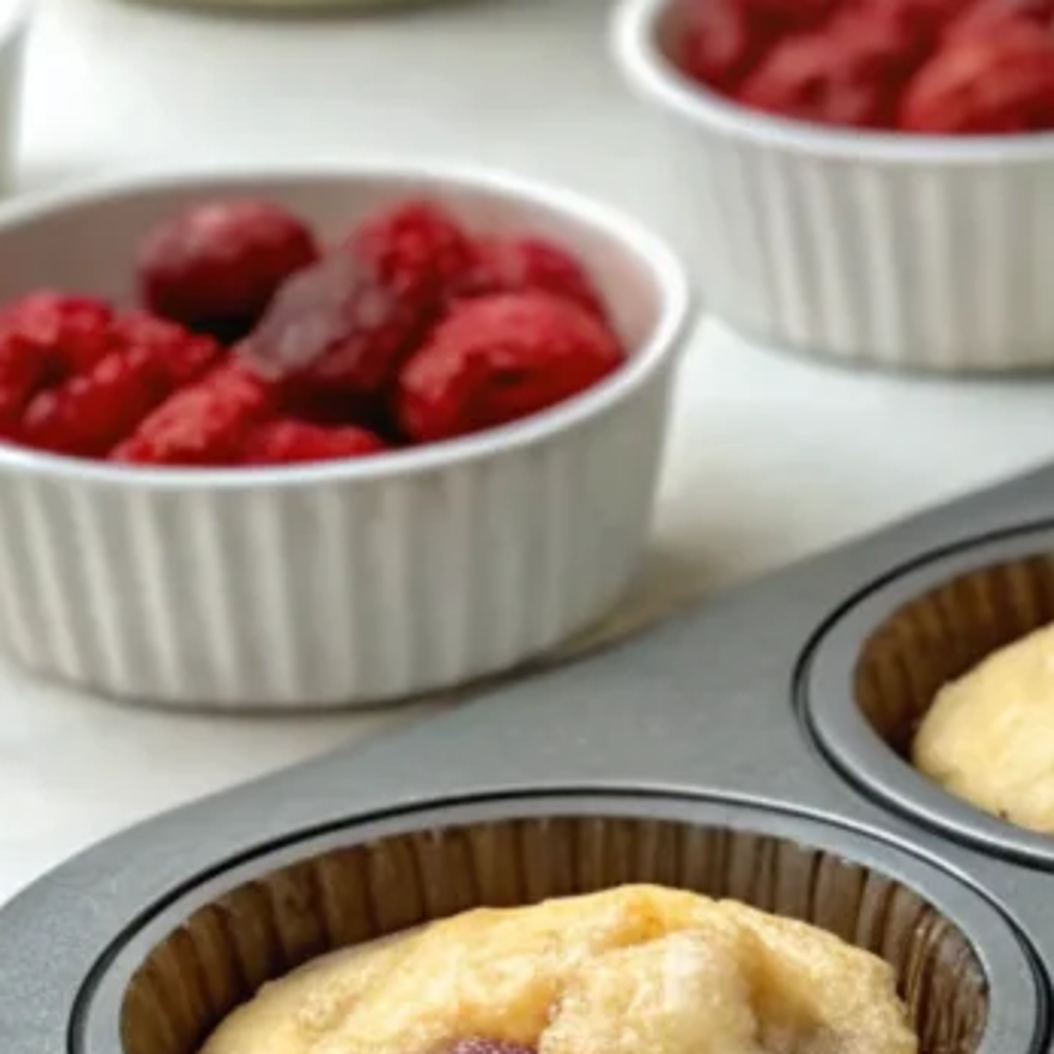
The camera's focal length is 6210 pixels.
The fresh raspberry at (502, 366) and the ramekin of raspberry at (973, 129) sit about 3 in from each other.
In the real world, the longest dimension of the fresh raspberry at (502, 366) is about 1 in.
